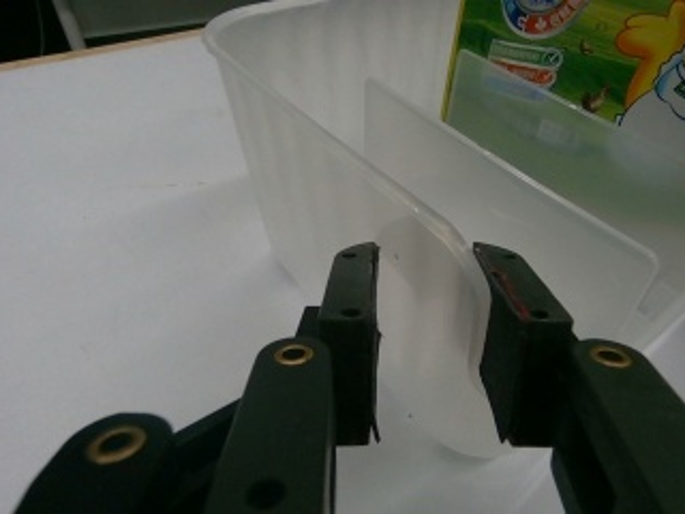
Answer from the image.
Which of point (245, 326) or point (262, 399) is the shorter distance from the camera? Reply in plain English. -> Point (262, 399).
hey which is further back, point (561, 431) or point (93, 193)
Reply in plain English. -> I think point (93, 193).
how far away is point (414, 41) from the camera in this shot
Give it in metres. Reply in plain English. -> Close to 0.198m.
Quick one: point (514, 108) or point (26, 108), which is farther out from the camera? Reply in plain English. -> It would be point (26, 108).
